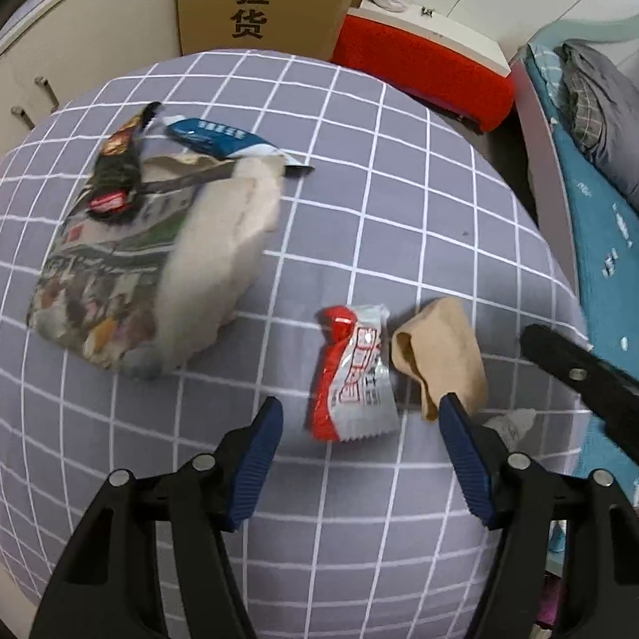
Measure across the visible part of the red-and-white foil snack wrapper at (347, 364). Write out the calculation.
Real span ≈ 6.3 cm
Opposite edges: (342, 305), (355, 439)
Span in pixels = √((355 − 342)² + (439 − 305)²) = 135 px
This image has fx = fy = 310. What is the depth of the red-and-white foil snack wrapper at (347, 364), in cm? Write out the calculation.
Depth = focal length × real span ÷ span in pixels = 310 × 6.3 ÷ 135 = 14.5 cm
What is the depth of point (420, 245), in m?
0.174
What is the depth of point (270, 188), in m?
0.112
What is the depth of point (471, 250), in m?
0.185
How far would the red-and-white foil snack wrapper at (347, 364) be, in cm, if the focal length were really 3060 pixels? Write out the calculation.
Depth = focal length × real span ÷ span in pixels = 3060 × 6.3 ÷ 135 = 142.8 cm
